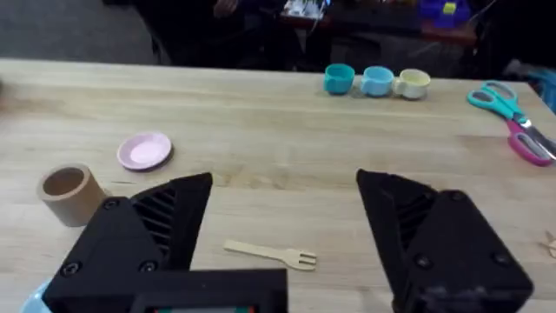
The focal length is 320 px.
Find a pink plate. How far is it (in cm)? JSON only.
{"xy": [144, 150], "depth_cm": 49.4}
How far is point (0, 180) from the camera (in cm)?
45.3
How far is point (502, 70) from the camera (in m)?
1.687
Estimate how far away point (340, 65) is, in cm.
62.5
